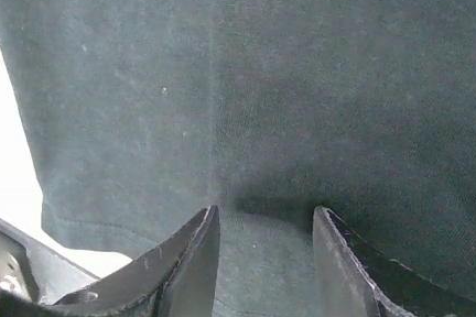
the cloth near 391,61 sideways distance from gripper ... Right: 3.3 centimeters.
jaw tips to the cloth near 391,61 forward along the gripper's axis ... 1.2 centimeters.
